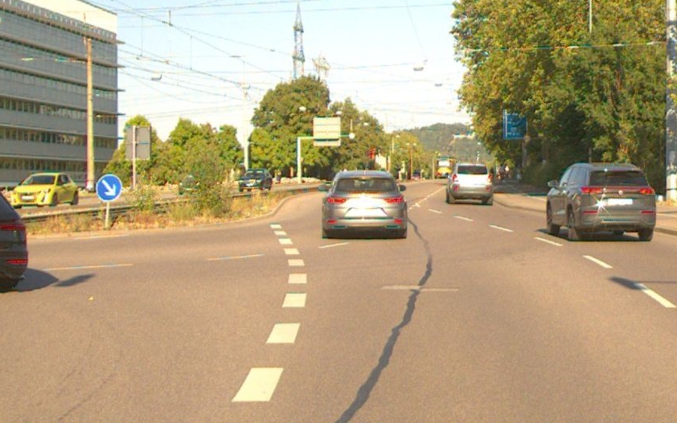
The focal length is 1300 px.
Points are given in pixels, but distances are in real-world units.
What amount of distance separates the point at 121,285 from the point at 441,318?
5.65 metres

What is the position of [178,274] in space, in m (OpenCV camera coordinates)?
(-2.33, 0.87, 19.58)

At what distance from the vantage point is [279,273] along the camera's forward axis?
1952cm

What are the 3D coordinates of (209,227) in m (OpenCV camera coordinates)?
(-3.11, 0.35, 32.55)

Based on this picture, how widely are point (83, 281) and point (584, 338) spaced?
28.6 feet

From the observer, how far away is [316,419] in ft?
26.7

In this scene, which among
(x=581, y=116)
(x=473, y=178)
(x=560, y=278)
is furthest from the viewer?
(x=581, y=116)

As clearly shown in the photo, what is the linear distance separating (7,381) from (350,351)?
2.81 meters

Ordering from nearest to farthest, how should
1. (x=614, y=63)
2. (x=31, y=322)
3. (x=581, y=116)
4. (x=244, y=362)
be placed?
(x=244, y=362) < (x=31, y=322) < (x=614, y=63) < (x=581, y=116)

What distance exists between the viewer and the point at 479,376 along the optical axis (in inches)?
390

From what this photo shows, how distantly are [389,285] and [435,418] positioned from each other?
9.48 metres

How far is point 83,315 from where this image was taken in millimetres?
14383

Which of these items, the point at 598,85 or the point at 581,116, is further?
the point at 581,116

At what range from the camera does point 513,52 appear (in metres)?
68.5

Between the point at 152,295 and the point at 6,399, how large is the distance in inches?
285

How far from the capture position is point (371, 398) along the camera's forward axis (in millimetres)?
8934

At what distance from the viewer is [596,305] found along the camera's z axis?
14657 mm

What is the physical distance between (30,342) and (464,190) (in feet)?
136

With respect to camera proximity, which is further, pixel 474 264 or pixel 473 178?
pixel 473 178

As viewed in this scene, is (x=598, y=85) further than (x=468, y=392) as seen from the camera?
Yes

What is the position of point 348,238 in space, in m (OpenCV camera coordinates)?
(0.23, 0.56, 28.40)

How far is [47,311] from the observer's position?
14905mm

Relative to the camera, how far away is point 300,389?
9319mm
